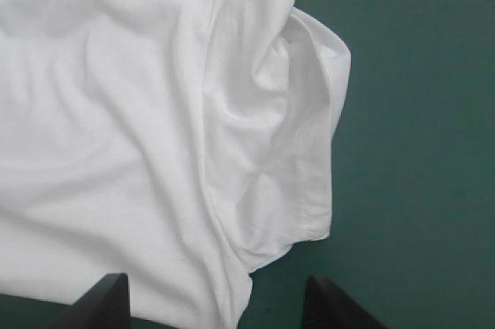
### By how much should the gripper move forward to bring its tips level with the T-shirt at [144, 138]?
20.1 cm.

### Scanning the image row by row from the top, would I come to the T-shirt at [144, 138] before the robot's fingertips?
Yes.

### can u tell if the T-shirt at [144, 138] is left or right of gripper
Left.

